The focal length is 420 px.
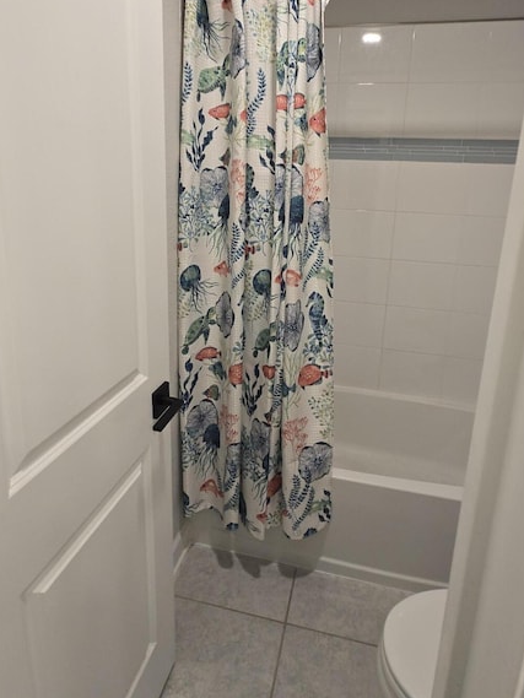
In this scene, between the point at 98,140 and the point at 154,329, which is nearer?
the point at 98,140

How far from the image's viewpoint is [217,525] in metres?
1.78

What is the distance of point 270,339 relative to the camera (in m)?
1.40

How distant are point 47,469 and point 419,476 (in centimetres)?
188

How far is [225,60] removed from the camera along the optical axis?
1195mm

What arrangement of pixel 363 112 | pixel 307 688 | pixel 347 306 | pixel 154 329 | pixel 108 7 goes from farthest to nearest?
pixel 347 306 > pixel 363 112 > pixel 307 688 > pixel 154 329 > pixel 108 7

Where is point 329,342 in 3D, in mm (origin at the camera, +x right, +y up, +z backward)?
(222, 32, -1378)

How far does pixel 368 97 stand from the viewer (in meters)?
1.77

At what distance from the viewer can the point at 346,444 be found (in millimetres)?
2319

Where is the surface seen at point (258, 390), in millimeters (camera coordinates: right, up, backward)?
(-12, -130, -1499)

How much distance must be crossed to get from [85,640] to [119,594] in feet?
0.37

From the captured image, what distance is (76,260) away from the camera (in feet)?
2.23

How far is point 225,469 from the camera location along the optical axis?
1.56 m

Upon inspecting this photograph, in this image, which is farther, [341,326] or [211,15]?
[341,326]

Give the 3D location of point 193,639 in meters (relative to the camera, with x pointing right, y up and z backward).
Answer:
(-0.22, -0.90, -1.51)

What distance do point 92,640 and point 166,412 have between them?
44cm

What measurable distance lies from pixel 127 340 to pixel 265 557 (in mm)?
1258

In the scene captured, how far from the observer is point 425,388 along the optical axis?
218 centimetres

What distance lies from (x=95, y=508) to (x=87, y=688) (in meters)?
0.36

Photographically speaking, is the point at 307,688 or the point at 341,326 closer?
the point at 307,688

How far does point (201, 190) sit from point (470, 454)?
1.17 meters

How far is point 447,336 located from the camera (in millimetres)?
2061

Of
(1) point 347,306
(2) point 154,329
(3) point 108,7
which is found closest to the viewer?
(3) point 108,7
